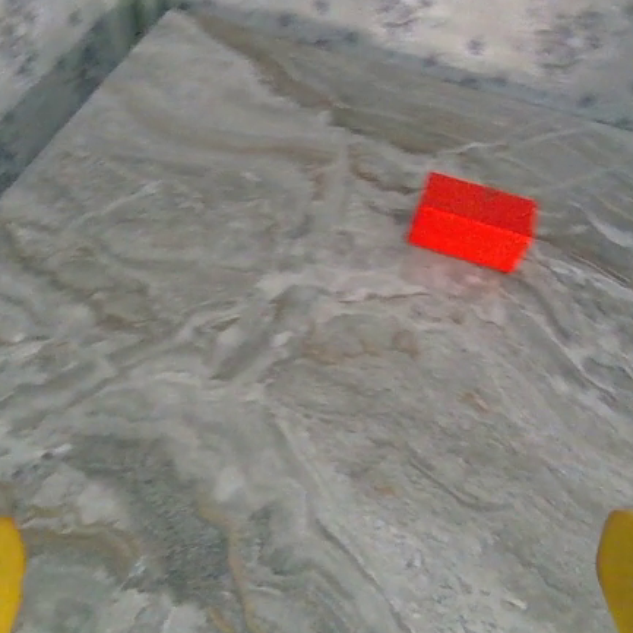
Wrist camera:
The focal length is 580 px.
From where the picture was taken, the small bright red block is about 29.4 centimeters away.
From the image, the width of the small bright red block is estimated at 4.0 centimeters.
Lengthwise, the small bright red block comes in at around 6.0 centimeters.
